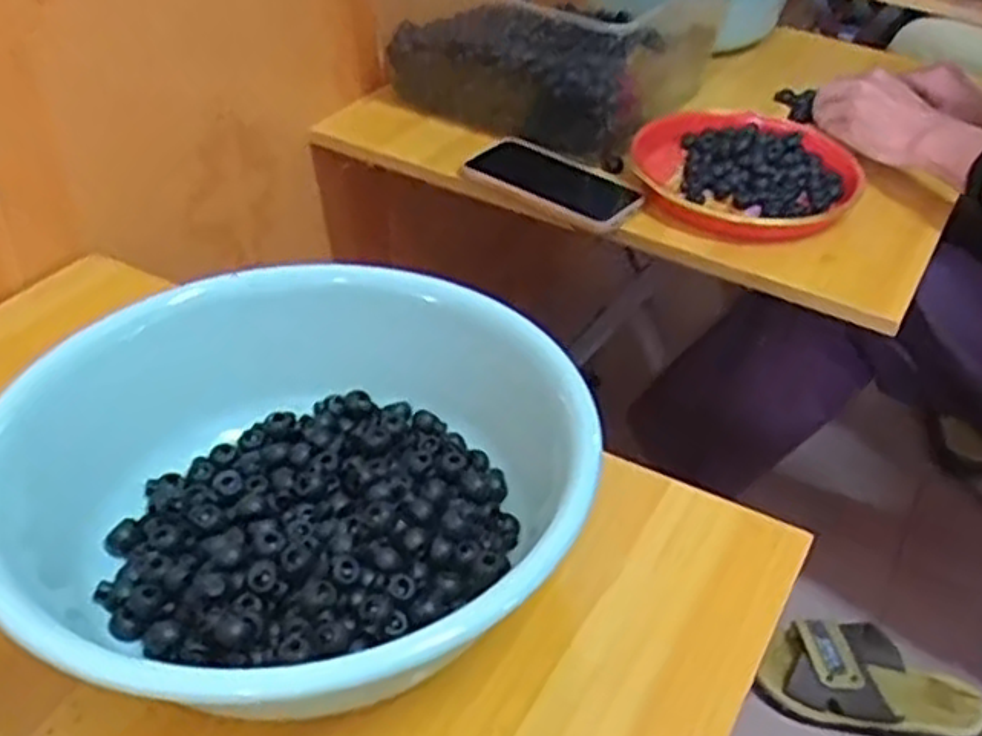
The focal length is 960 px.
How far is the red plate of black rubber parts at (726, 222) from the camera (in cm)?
91.2
